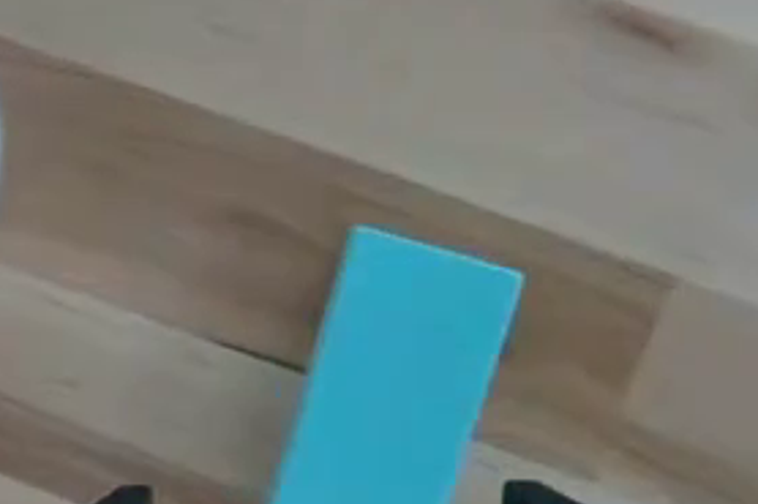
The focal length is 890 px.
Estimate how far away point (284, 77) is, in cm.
17.4
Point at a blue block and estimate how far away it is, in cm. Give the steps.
Pixel: (421, 309)
Edge pixels: (305, 386), (471, 439)
Span in pixels = sqrt((471 - 305)^2 + (439 - 386)^2) = 174 px
Actual span ≈ 3.0 cm
Distance = focal length * actual span / span in pixels = 890 * 3.0 / 174 = 15.3 cm
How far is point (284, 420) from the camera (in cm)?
18.5
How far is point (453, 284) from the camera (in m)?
0.15
